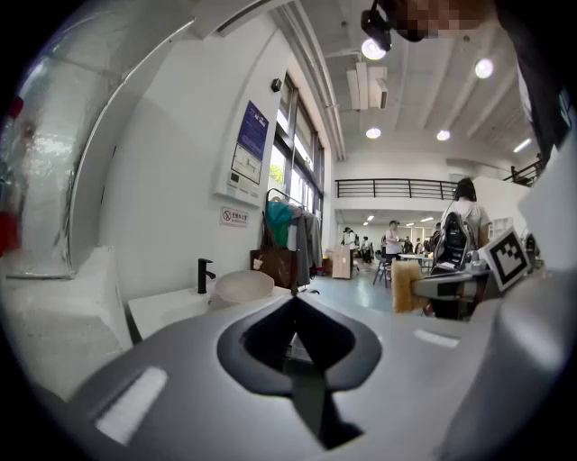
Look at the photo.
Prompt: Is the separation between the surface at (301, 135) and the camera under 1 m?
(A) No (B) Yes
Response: (A)

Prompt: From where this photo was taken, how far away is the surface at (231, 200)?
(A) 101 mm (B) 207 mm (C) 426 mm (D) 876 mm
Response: (D)

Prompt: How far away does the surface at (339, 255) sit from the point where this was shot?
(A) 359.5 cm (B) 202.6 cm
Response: (A)

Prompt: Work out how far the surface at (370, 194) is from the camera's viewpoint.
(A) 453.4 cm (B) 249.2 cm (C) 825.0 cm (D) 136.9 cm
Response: (A)

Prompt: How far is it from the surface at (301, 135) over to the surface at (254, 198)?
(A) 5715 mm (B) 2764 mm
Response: (B)

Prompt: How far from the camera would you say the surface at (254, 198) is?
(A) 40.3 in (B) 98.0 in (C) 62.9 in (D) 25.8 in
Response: (A)

